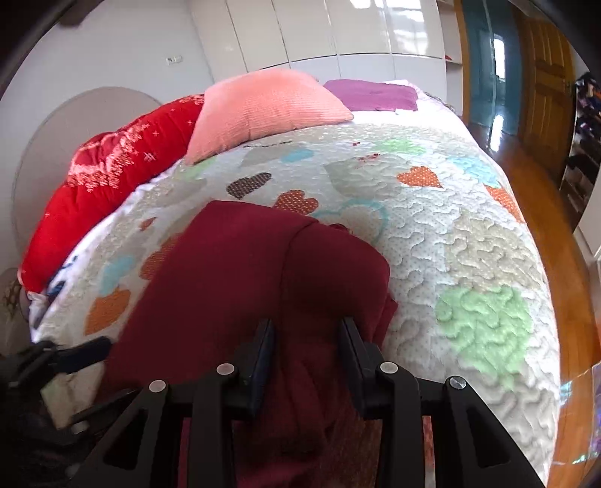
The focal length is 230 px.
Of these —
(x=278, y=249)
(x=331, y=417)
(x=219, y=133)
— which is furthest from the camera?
(x=219, y=133)

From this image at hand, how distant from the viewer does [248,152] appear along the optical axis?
0.442 meters

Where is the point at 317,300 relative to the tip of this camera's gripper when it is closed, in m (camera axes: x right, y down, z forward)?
(0.008, -0.017, 0.004)

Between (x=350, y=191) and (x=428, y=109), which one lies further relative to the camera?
(x=428, y=109)

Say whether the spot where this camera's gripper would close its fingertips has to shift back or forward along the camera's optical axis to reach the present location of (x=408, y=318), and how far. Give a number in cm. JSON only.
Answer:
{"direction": "forward", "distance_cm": 2.7}

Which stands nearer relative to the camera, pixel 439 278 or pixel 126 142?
pixel 439 278

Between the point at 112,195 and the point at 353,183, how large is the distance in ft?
2.020

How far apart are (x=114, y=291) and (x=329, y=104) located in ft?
1.841

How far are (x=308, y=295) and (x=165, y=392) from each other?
94 mm

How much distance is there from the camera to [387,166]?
0.960ft

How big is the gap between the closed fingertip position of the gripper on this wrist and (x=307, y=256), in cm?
4.7

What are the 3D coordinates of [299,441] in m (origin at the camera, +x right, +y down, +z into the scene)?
(-0.001, 0.082, 0.087)

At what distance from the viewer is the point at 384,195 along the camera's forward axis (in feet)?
0.836

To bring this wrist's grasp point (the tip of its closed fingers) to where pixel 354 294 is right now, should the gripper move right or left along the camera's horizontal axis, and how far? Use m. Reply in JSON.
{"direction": "right", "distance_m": 0.030}

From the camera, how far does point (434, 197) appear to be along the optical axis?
235 mm

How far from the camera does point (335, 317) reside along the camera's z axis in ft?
0.418

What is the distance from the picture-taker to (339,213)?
10.03 inches

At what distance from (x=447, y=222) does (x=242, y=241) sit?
203 mm

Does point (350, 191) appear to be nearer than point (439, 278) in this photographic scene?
No

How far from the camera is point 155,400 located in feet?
0.185

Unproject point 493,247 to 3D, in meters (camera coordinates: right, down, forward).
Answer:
(0.191, -0.019, 0.173)

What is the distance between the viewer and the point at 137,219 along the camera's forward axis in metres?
0.393

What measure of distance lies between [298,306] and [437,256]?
0.138 metres

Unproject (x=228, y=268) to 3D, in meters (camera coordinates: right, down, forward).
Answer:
(-0.051, 0.002, 0.157)

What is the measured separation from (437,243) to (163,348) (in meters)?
0.242

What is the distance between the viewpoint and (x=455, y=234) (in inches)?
7.64

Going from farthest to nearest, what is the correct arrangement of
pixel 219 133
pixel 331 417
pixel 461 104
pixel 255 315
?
1. pixel 461 104
2. pixel 219 133
3. pixel 255 315
4. pixel 331 417
